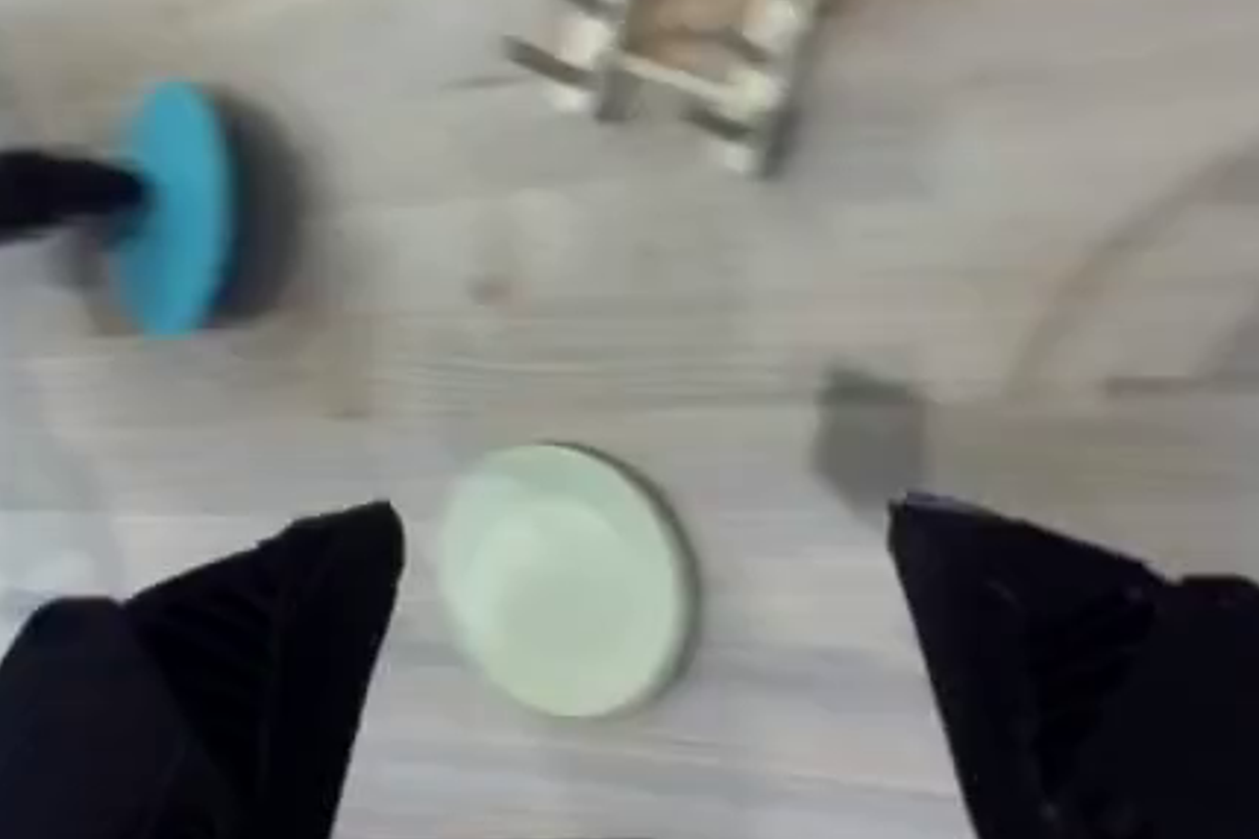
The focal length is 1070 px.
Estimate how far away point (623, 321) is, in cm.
43.0
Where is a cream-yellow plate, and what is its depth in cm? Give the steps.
Pixel: (562, 576)
Edges: (567, 444), (567, 717)
Size in pixels = 717 − 444 = 273 px
True size ≈ 11.7 cm
Distance = focal length × true size ÷ size in pixels = 1070 × 11.7 ÷ 273 = 45.9 cm
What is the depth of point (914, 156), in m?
0.376
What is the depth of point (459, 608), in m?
0.476
